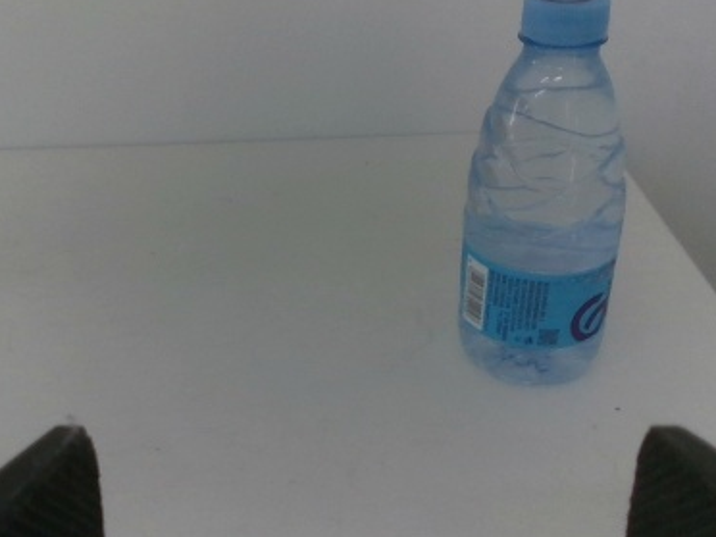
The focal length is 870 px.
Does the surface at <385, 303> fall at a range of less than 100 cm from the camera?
yes
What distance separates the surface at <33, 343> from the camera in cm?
42.6
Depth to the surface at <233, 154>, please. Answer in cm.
62.3
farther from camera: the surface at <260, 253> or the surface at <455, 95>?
surface at <455, 95>
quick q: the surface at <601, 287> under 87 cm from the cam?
yes
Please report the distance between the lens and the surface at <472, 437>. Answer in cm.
37.3
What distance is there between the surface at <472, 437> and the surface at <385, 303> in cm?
10.9
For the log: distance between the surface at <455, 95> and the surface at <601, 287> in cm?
28.6
